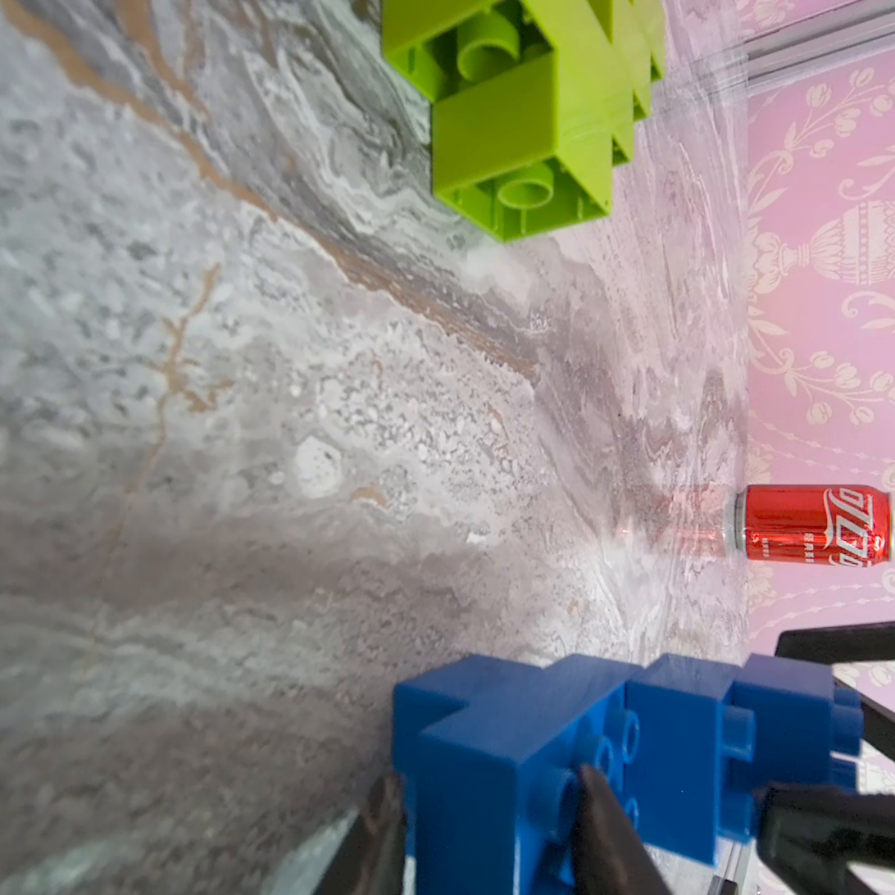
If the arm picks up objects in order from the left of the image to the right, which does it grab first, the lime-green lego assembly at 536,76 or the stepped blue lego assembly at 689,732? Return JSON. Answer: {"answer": "the lime-green lego assembly"}
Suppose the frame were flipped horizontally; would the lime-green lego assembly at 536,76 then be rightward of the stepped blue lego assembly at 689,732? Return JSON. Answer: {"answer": "yes"}
